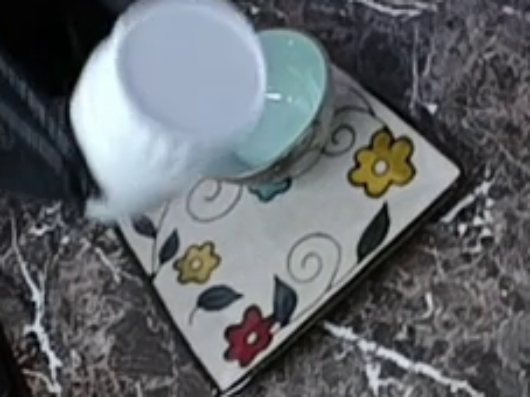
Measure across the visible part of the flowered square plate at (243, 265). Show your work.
Actual span ~ 20.3 cm
Opposite edges: (171, 317), (399, 117)
Span in the image = sqrt((399 - 171)**2 + (317 - 117)**2) = 303 px
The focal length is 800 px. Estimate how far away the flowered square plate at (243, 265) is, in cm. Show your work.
Depth = focal length * actual span / span in the image = 800 * 20.3 / 303 = 53.6 cm
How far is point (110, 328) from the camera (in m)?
0.568
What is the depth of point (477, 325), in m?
0.428
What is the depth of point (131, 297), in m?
0.575
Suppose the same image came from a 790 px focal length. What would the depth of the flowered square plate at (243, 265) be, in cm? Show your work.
Depth = focal length * actual span / span in the image = 790 * 20.3 / 303 = 52.9 cm
